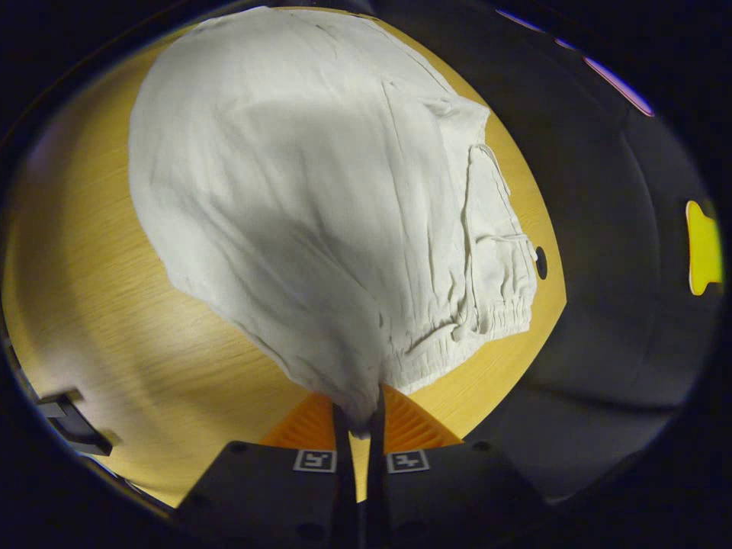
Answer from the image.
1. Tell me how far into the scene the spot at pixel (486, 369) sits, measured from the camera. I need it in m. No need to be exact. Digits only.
0.22
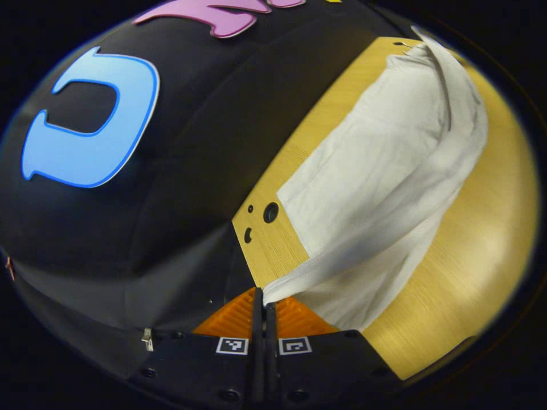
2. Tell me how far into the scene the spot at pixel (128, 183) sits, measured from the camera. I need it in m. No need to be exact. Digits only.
0.25
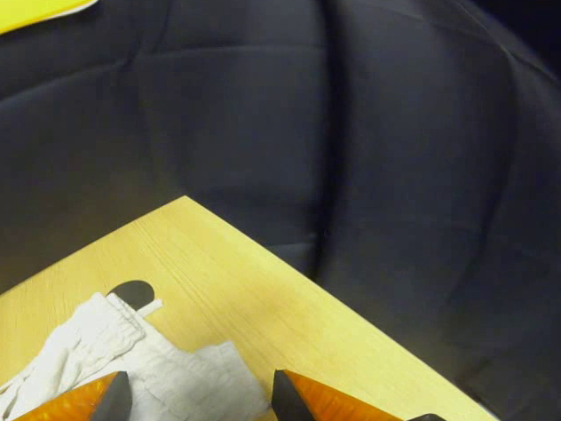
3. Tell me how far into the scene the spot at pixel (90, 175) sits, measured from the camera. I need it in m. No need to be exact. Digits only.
0.26
